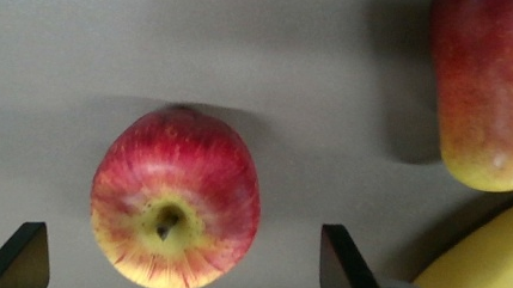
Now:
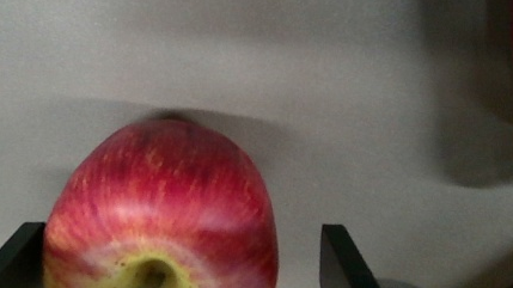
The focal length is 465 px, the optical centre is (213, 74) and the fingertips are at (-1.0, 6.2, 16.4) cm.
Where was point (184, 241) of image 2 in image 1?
[193, 187]
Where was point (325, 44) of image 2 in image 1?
[298, 53]
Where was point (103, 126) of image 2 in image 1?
[128, 116]
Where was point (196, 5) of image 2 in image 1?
[200, 23]
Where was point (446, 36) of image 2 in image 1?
[388, 47]
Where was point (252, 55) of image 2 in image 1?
[243, 61]
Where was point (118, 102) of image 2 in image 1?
[140, 97]
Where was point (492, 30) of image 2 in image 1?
[420, 42]
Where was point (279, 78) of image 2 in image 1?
[263, 78]
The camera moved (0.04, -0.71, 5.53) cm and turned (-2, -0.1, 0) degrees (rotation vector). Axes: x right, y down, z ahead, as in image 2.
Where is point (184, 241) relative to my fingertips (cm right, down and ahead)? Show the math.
Match in image 1: (193, 187)
Lens distortion: small
With the camera's turn undone = (193, 187) rotated by (2, 0.1, 0) degrees = (194, 170)
Shift in y = 170 - 241 = -71 px
Pixels from centre = 170 - 74 = 96 px
Depth = (focal length × move down - pixels from centre × move ahead) / shift = (465 × (-0.71) - 96 × 5.53) / (-71) = (-330.15 - 530.88) / (-71) = -861.03 / (-71) = 12.1 cm
Right of the camera = (x - centre x) × depth / focal length = (184 - 213) × 12.1 / 465 = -0.8 cm
Down from the camera = (y - centre y) × depth / focal length = (241 - 74) × 12.1 / 465 = 4.3 cm
From the fingertips = (right, down, depth) - fingertips = (-0.8, 4.3, 12.1) - (-1.0, 6.2, 16.4) = (0.2, -1.9, -4.3) cm
Between the fingers? no
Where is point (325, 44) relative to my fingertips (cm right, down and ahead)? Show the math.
Match in image 1: (298, 53)
Lens distortion: small
With the camera's turn undone = (298, 53) rotated by (2, 0.1, 0) degrees = (299, 37)
Shift in x = 299 - 325 = -26 px
Pixels from centre = 299 - 213 = 86 px
Depth = (focal length × move right - pixels from centre × move ahead) / shift = (465 × 0.04 - 86 × 5.53) / (-26) = (18.6 - 475.58) / (-26) = -456.98 / (-26) = 17.6 cm
Right of the camera = (x - centre x) × depth / focal length = (325 - 213) × 17.6 / 465 = 4.2 cm
Down from the camera = (y - centre y) × depth / focal length = (44 - 74) × 17.6 / 465 = -1.1 cm
From the fingertips = (right, down, depth) - fingertips = (4.2, -1.1, 17.6) - (-1.0, 6.2, 16.4) = (5.2, -7.3, 1.2) cm
Between the fingers? no
